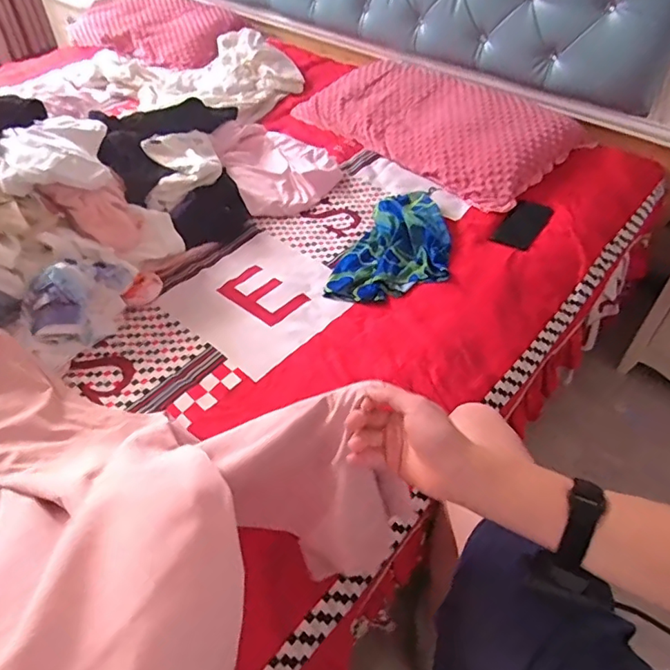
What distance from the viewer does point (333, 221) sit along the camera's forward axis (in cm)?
119.4

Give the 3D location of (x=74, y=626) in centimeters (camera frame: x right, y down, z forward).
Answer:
(-18.3, 20.5, 37.5)

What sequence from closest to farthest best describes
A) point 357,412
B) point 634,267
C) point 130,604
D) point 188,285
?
point 130,604 < point 357,412 < point 188,285 < point 634,267

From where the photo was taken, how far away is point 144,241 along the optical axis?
3.440 ft

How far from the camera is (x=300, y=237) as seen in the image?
1.150 m

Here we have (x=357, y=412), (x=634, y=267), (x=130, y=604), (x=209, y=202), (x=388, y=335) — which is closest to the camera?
(x=130, y=604)

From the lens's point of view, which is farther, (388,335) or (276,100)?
(276,100)

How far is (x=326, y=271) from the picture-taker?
106.7cm

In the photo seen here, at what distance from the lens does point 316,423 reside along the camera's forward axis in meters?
0.577

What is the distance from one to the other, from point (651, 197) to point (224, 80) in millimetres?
1176

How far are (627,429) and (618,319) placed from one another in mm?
279

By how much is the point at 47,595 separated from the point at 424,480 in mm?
312

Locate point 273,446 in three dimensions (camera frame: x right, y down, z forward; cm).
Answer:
(-6.7, 12.2, 58.5)

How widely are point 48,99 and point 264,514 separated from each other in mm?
1139

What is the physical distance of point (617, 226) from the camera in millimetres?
1164

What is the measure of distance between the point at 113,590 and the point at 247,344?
1.763 feet

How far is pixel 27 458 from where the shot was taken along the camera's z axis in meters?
0.694

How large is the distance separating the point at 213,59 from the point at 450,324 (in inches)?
50.74

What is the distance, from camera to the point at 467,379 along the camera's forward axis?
2.882 ft

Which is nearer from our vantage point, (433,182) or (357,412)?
(357,412)

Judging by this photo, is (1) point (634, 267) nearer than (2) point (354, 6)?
Yes

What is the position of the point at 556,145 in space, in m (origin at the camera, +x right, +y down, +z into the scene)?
(0.507, -0.434, 1.225)

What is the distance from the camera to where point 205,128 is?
50.56 inches
